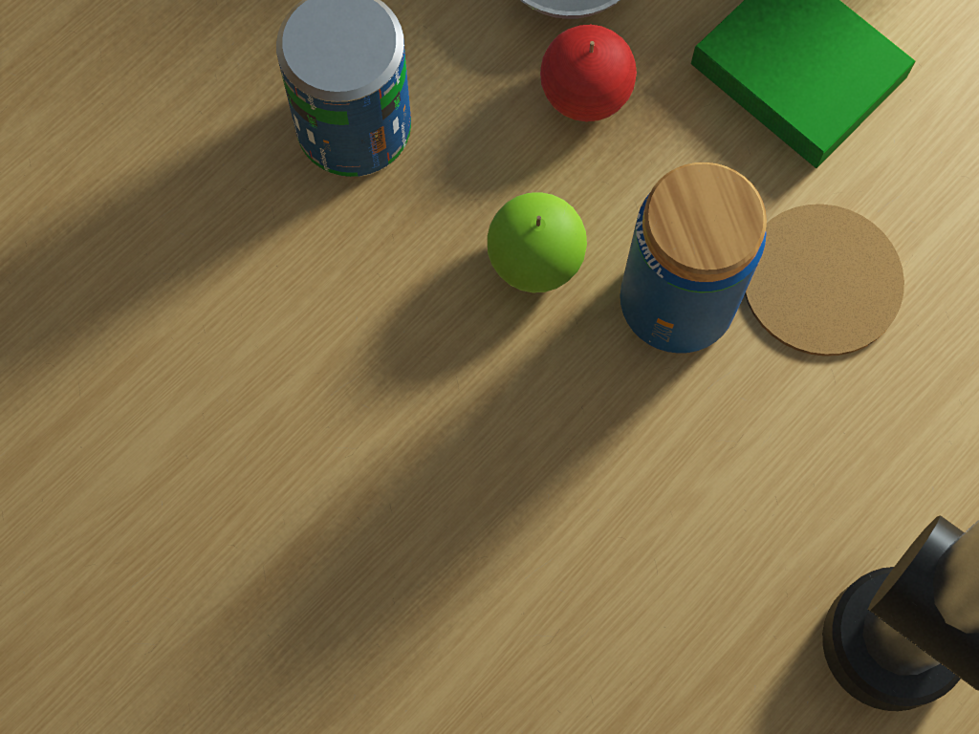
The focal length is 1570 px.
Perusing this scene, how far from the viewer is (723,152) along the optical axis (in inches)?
39.71

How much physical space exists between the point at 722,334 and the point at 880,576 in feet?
0.570

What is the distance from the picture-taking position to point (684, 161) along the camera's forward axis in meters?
1.007

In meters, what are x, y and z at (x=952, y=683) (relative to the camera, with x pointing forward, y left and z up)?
(0.872, -0.257, -0.176)

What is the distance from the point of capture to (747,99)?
100.6 centimetres

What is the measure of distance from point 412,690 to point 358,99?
340mm

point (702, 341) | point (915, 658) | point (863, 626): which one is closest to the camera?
point (915, 658)

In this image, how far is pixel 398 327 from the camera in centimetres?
97.1

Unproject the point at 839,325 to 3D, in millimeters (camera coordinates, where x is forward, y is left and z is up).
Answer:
(968, -216, 26)

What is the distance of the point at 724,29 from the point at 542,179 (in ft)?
0.499

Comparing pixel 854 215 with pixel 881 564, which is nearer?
pixel 881 564

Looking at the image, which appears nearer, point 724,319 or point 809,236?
point 724,319

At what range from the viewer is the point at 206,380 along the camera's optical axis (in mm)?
959

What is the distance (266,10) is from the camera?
1.039 metres

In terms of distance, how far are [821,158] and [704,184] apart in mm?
165

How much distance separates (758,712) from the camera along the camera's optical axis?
89.9 cm

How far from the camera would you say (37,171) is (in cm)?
100.2
